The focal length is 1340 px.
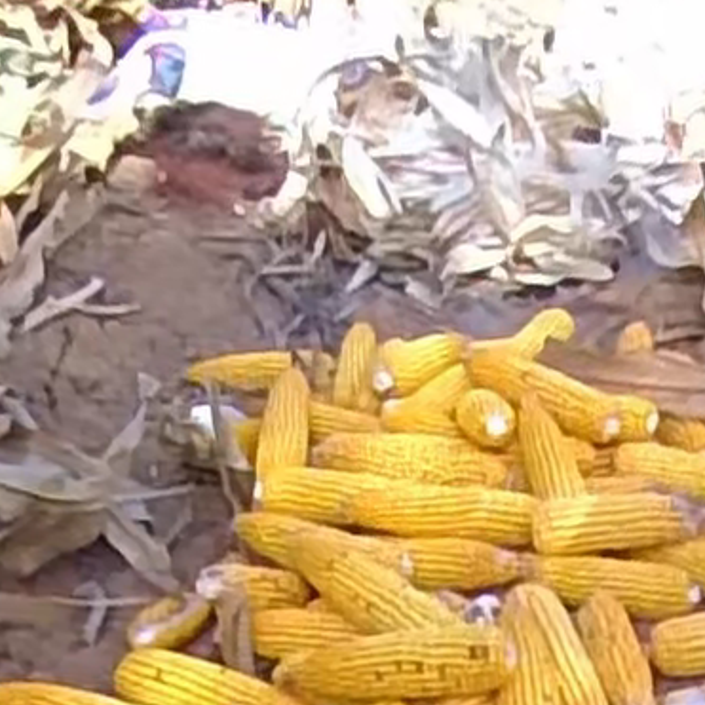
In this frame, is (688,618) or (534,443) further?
(534,443)

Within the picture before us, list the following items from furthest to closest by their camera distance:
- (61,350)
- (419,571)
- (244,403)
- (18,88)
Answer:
(18,88)
(61,350)
(244,403)
(419,571)

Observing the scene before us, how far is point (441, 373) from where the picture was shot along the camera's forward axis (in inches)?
58.22

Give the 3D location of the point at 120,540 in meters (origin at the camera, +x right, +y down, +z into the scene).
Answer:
(-0.206, 0.168, 1.209)

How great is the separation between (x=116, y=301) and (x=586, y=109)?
0.892m

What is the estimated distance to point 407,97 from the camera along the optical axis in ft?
7.511

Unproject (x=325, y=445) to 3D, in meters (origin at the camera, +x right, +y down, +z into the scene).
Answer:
(-0.027, 0.096, 1.389)

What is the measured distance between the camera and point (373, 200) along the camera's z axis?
2.056 metres

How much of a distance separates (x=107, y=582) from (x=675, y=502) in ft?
1.832

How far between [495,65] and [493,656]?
4.497 ft

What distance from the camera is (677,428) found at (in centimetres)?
141.9

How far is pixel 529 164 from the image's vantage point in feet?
6.715

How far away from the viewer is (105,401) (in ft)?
5.480

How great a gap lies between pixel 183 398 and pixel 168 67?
102.0 centimetres

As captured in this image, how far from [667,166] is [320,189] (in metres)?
0.675

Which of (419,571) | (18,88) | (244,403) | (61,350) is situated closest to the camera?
(419,571)

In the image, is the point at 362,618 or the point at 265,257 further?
the point at 265,257

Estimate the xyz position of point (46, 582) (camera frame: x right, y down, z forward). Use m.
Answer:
(-0.294, 0.222, 1.313)

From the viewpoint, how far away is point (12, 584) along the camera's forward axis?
127.3 centimetres

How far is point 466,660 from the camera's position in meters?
1.034

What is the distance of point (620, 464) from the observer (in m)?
1.377

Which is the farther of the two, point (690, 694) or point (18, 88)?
point (18, 88)

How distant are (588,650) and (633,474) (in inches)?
12.65
